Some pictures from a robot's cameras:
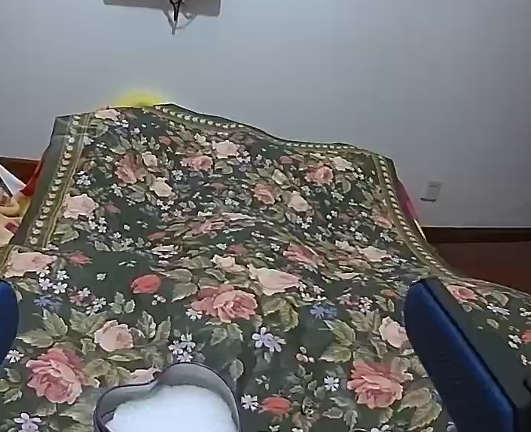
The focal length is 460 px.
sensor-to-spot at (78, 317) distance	38.6 cm
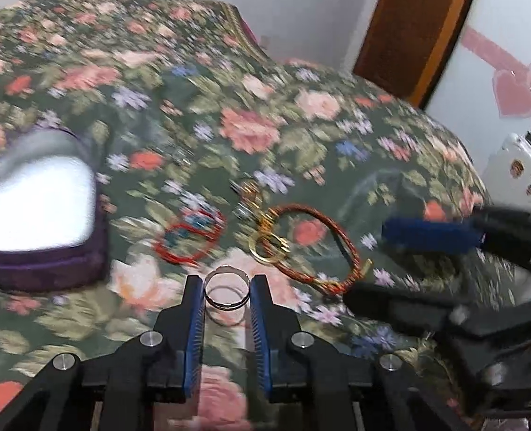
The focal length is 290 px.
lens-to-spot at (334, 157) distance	20.4 cm
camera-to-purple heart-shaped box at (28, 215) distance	10.9 cm
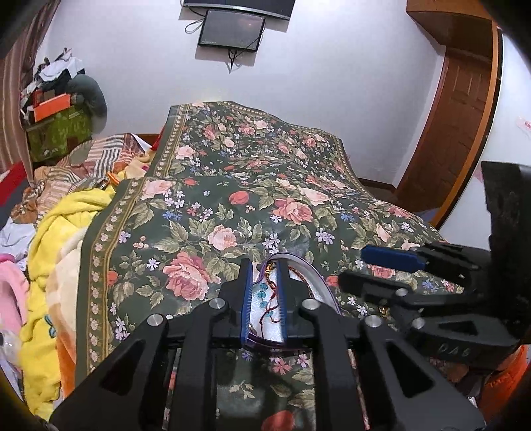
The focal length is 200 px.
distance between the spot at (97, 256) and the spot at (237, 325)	20.9 cm
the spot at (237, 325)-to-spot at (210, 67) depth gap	102.6 cm
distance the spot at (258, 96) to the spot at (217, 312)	153.0 cm
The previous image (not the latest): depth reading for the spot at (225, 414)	9.8 cm
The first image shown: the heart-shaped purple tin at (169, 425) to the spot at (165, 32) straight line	148.0 cm
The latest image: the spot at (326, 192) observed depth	38.6 cm
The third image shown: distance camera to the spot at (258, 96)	131.4 cm
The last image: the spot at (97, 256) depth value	17.1 cm
